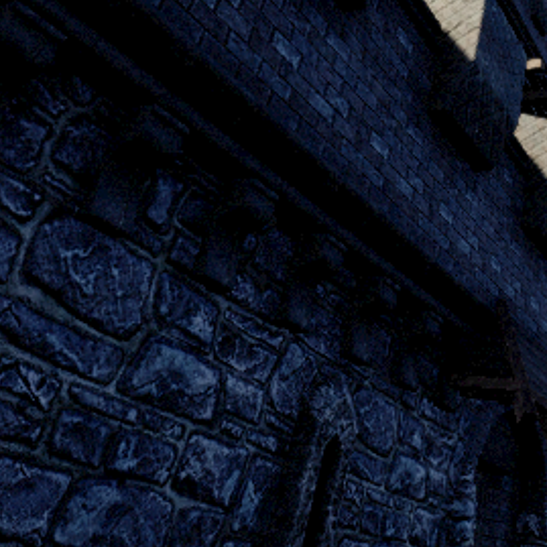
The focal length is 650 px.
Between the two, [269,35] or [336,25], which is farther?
[336,25]

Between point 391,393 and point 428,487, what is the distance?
1.40m

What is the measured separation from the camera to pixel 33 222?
4292mm

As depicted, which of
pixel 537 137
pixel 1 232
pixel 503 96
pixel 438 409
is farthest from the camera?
pixel 537 137

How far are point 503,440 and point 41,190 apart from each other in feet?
27.0

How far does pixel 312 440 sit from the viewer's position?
600 centimetres

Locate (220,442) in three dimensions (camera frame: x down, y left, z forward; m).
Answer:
(1.27, 0.34, 5.40)

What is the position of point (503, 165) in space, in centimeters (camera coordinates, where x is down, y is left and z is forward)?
(-151, -323, 859)

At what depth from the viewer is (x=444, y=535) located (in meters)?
7.98

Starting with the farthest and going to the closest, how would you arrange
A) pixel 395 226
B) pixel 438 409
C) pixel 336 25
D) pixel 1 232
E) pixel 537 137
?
1. pixel 537 137
2. pixel 438 409
3. pixel 395 226
4. pixel 336 25
5. pixel 1 232

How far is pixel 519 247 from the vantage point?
29.4ft

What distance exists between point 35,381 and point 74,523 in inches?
36.9

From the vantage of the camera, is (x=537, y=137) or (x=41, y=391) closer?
(x=41, y=391)

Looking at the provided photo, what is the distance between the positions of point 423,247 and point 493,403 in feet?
10.8

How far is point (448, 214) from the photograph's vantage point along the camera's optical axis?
737cm

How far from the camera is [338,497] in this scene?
20.5 ft

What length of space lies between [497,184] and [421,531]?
4.41 meters

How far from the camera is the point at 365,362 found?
6546 millimetres

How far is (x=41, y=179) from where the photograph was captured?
4319 mm

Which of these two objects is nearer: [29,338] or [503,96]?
[29,338]

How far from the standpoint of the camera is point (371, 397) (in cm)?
688

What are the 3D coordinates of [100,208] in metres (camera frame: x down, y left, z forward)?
(-0.44, 1.05, 4.43)

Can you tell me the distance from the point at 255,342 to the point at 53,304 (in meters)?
1.78
